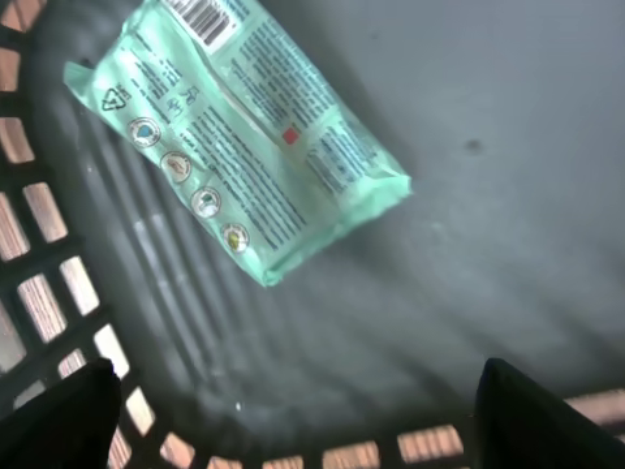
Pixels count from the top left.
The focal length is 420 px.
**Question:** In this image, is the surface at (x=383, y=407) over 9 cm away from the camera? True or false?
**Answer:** true

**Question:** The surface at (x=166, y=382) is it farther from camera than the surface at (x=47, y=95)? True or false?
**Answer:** true

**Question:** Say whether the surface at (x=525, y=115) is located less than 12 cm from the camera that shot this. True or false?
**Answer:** false

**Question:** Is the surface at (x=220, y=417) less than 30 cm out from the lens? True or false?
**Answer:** true

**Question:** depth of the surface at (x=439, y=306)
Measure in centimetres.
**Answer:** Measured from the camera, the surface at (x=439, y=306) is 20 cm away.

